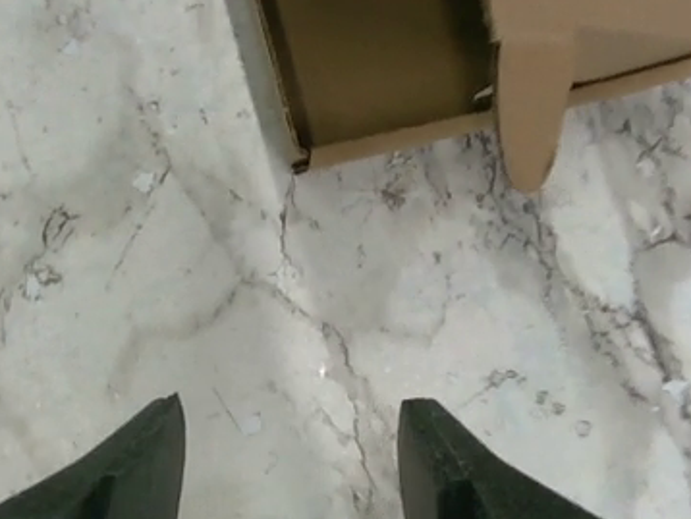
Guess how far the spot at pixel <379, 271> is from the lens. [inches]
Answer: Roughly 9.7 inches.
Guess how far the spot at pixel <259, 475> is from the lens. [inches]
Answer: Roughly 9.5 inches.
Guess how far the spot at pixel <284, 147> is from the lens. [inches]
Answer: Roughly 9.4 inches.
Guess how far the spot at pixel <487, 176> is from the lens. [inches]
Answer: Roughly 9.9 inches.
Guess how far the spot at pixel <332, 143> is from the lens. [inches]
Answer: Roughly 9.3 inches.
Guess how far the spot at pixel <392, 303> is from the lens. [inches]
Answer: Roughly 9.7 inches.
